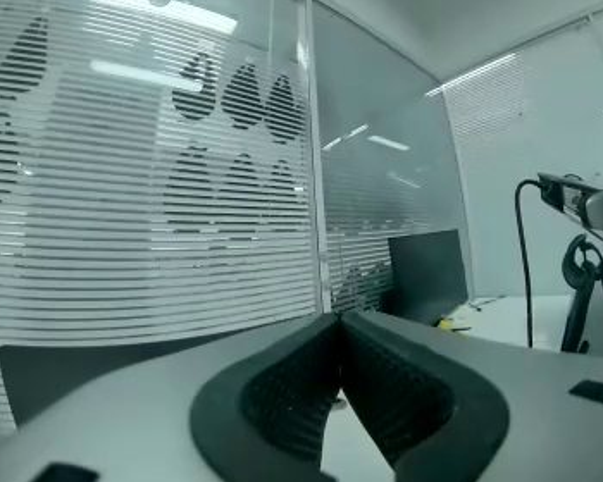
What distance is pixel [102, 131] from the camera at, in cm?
55.6
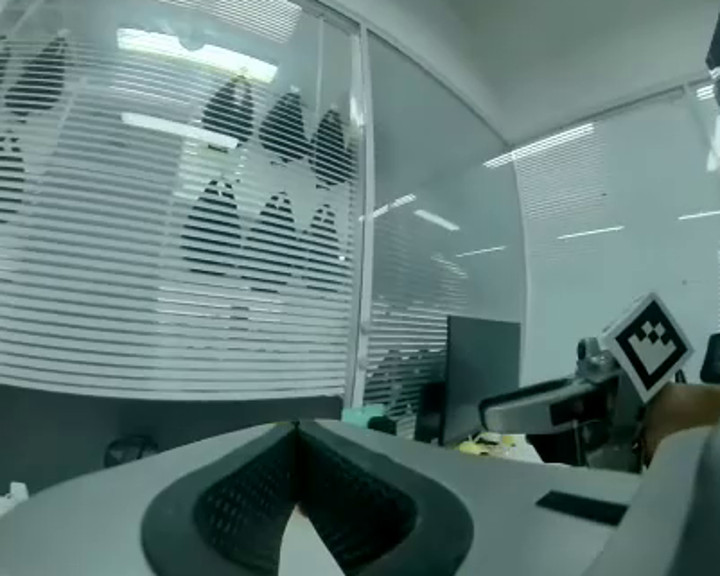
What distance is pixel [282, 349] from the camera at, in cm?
61.4
